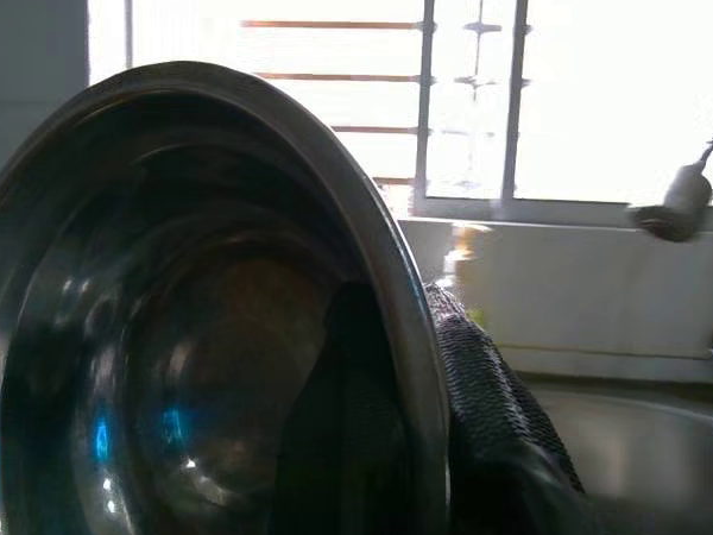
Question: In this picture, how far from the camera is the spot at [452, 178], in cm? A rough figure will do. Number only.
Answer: 70

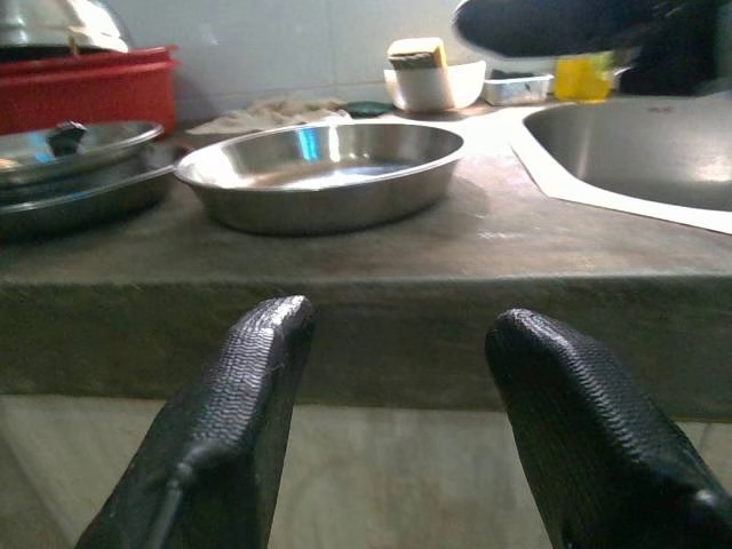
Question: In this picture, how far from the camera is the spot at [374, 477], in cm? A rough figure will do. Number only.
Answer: 31

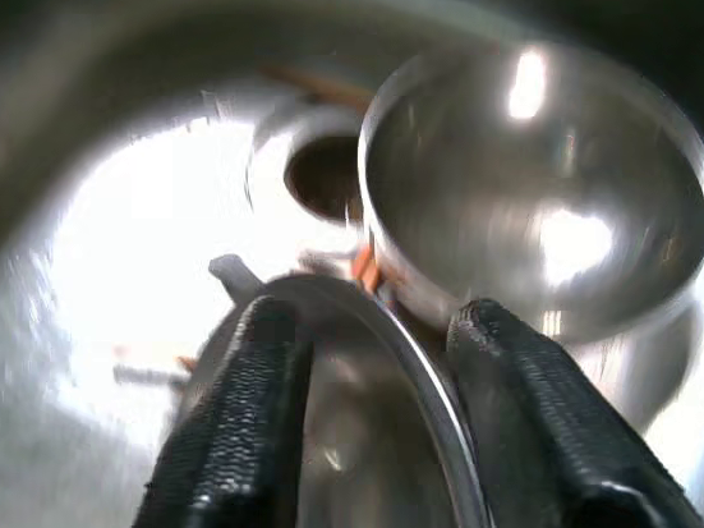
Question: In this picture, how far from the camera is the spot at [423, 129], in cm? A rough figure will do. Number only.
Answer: 25

